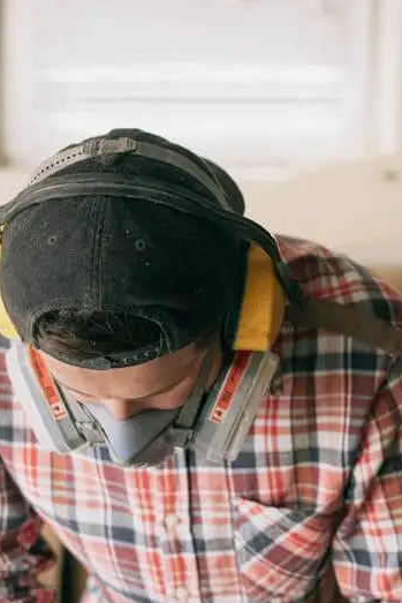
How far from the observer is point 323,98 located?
114 inches

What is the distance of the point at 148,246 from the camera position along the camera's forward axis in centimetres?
91

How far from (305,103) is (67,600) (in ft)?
4.89

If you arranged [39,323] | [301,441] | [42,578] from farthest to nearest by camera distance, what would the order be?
[42,578] > [301,441] > [39,323]

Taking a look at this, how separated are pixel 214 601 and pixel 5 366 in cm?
40

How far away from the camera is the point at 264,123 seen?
9.45ft

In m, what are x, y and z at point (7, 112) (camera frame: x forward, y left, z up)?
(2.81, 0.52, 0.51)

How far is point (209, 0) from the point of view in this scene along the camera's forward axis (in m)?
2.85

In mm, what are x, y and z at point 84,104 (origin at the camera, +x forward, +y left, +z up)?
(2837, 317, 532)

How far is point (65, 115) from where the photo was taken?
9.28ft

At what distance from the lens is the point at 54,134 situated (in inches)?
112

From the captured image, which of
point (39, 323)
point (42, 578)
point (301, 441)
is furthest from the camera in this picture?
point (42, 578)

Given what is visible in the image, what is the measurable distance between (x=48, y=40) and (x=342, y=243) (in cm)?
96

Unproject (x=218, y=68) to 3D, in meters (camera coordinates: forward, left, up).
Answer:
(2.86, -0.04, 0.63)

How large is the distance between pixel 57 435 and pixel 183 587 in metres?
0.29

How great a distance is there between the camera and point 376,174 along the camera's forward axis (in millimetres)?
2664

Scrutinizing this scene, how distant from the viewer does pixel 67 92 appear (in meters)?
2.83

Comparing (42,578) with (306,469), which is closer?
(306,469)

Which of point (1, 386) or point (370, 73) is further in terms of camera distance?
point (370, 73)

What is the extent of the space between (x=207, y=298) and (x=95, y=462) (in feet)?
1.27

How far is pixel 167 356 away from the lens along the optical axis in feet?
3.31

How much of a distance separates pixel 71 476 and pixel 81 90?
68.6 inches

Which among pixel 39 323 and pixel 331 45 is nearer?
pixel 39 323
